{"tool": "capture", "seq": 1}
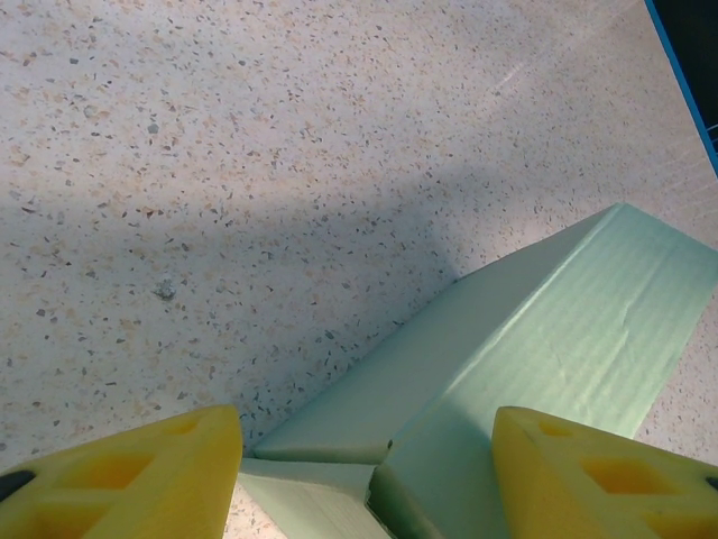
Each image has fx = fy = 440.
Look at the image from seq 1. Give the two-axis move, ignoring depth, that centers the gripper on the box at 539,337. 4.6 cm to the right and 0.4 cm up, then it's aligned.
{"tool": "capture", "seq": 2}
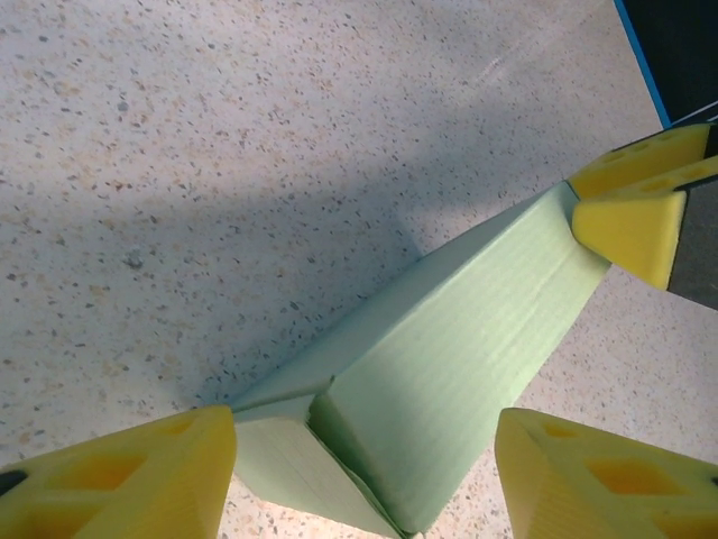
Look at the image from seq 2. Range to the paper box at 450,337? Close to 11.9 cm.
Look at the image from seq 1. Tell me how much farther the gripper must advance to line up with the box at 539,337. Around 2.8 cm to go.
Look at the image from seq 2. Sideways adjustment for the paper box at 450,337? Should be 2.3 cm to the right.
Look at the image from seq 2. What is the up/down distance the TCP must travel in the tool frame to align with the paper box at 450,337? Go 0.2 cm up.
